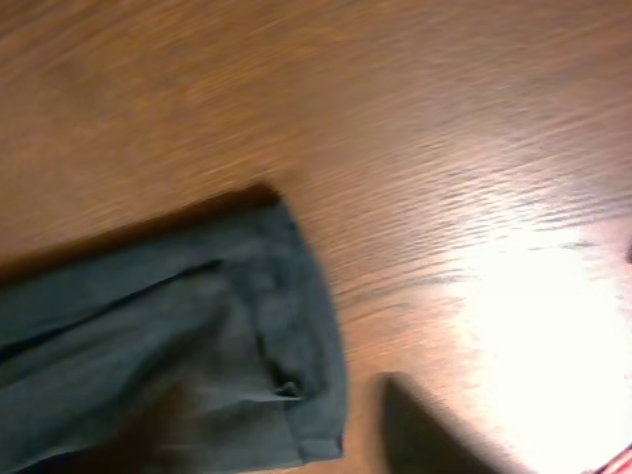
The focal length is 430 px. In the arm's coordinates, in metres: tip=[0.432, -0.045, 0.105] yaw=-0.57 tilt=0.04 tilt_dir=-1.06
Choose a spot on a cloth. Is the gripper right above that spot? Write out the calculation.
Cloth: pixel (7, 383)
Spot straight below the gripper: (275, 204)
Error right in the image ≈ -0.146 m
Error up in the image ≈ -0.101 m
Image right, in the arm's axes = (cos(yaw), sin(yaw)) = (cos(-0.57), sin(-0.57)) = (0.842, -0.540)
Image up, in the arm's axes = (-sin(yaw), cos(yaw)) = (0.540, 0.842)
Move = error right * image right + error up * image up = -0.146 * (0.842, -0.540) + (-0.101) * (0.540, 0.842) = (-0.177, -0.006) m
Goal = tip + move = (0.432, -0.045) + (-0.177, -0.006) = (0.255, -0.051) m
Distance to move = sqrt((-0.177)^2 + (-0.006)^2) = 0.177 m
Lined up (within 0.02 m)? 0.177 >= 0.02, so no
